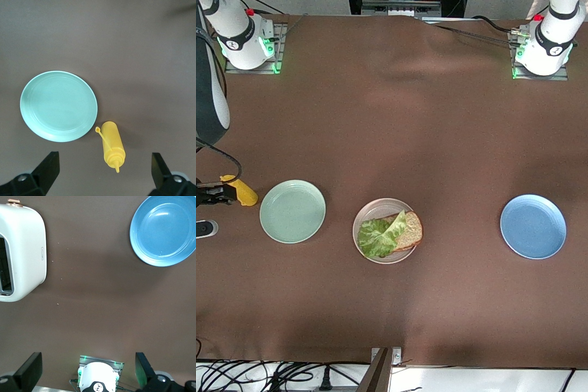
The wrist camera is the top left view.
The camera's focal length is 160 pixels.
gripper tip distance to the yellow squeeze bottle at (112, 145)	190 millimeters.
